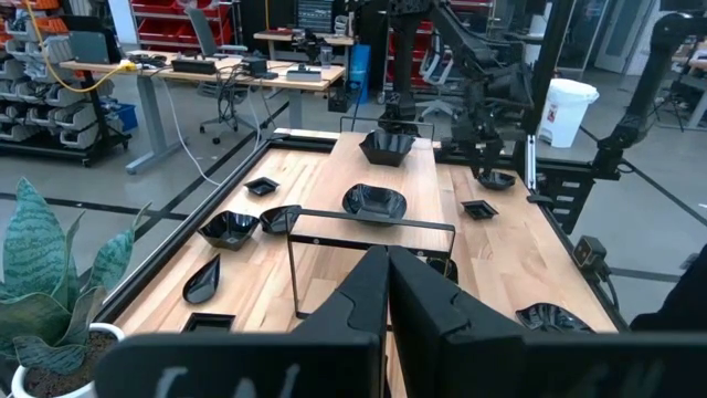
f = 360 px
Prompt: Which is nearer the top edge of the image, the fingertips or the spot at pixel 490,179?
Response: the spot at pixel 490,179

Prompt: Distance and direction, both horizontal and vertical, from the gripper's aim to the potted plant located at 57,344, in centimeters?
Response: 29.3 to the left, 18.5 down

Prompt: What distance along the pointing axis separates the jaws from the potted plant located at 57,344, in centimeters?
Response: 17.2

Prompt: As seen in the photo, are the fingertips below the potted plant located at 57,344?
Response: no

